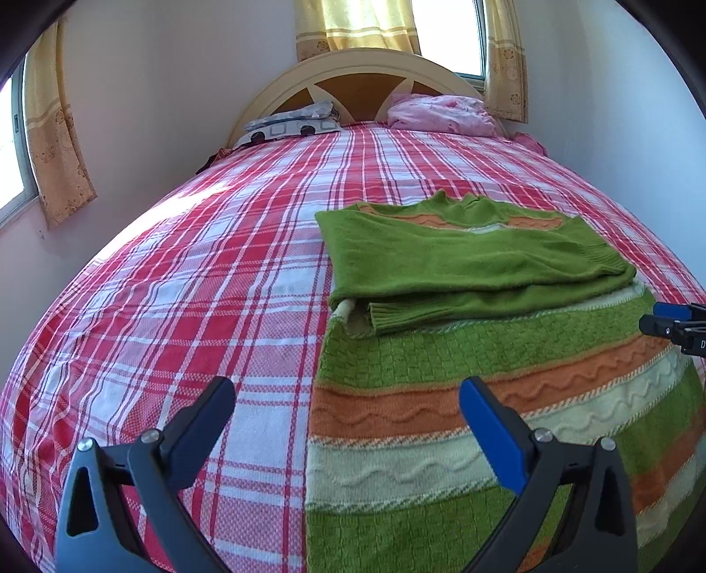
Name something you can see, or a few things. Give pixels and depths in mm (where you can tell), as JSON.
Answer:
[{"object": "green knit sweater", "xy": [462, 313], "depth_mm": 193}, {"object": "grey patterned pillow", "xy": [291, 126], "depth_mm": 1200}, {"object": "cream headboard", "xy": [366, 66]}]

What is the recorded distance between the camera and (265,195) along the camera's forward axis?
0.470 metres

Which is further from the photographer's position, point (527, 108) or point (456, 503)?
point (527, 108)

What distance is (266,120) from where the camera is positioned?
1.194m

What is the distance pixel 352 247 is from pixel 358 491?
20.3 cm

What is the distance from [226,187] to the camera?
0.598m

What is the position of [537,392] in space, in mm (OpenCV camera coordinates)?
(126, 60, 137)

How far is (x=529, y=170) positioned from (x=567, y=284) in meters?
0.581

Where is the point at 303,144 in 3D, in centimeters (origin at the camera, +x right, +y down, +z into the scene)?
(-16.7, -63.5, 95.7)

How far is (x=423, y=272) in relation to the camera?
229 mm

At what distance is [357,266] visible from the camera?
23.3 cm

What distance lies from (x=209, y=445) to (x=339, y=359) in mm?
109

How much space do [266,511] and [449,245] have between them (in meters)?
0.277

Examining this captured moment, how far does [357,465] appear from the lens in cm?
12.7

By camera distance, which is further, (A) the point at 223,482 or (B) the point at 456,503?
(A) the point at 223,482

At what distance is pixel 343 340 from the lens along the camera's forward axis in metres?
0.188

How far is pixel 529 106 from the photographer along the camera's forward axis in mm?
1179

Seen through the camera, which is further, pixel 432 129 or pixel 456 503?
pixel 432 129
